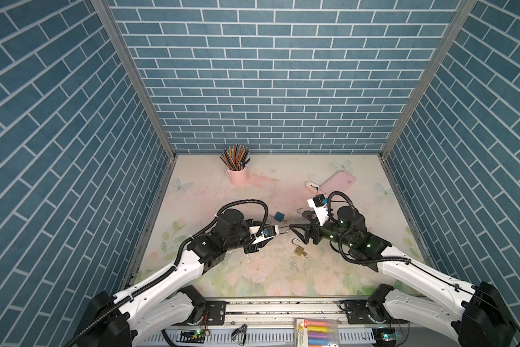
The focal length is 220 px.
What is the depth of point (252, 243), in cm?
68.4
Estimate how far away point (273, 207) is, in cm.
102.5
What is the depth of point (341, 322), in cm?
73.5
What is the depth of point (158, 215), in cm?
99.5
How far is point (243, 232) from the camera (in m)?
0.673
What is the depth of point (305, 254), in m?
0.879
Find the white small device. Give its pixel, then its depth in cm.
(309, 183), 107.8 cm
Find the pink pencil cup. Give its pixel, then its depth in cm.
(239, 178), 105.6 cm
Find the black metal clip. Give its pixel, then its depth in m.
(244, 327), 0.717 m
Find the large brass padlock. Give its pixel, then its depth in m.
(299, 250), 0.886 m
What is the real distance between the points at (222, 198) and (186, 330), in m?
0.516
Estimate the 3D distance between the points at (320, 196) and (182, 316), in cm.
51.4
